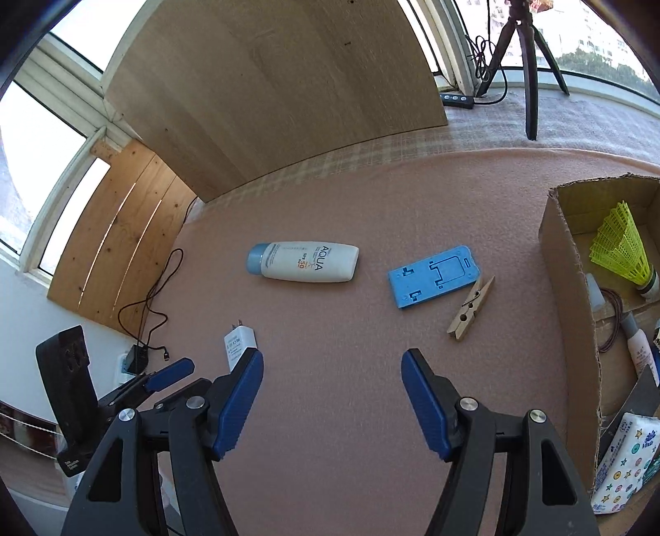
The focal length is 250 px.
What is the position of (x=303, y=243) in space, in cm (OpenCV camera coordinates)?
(-3.0, -4.6, 27.1)

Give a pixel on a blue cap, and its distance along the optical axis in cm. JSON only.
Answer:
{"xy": [256, 259], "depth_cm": 29.4}

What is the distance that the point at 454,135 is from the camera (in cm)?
25.7

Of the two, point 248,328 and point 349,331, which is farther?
point 248,328

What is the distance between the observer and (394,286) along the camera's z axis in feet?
0.704

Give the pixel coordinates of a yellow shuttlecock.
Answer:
[622,252]

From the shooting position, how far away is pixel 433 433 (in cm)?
6.9

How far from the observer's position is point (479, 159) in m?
0.224

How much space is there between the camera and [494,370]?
6.05 inches

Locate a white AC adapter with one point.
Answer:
(239,344)

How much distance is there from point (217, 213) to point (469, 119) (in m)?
0.487

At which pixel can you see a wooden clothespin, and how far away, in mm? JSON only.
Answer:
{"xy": [470, 309], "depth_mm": 172}

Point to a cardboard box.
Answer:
(569, 297)

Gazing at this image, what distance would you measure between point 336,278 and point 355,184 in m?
0.137

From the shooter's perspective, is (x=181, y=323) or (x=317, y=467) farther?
(x=181, y=323)

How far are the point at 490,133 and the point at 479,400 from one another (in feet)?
0.984

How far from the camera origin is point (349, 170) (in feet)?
1.061

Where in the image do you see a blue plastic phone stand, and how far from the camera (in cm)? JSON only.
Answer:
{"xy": [432, 277], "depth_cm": 20.2}

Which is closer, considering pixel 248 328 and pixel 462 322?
pixel 462 322

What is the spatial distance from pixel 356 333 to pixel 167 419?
0.585ft

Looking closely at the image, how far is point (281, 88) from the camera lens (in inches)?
10.88

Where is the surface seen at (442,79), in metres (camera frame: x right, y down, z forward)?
(0.185, -0.342, 0.288)

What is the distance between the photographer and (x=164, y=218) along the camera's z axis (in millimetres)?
535
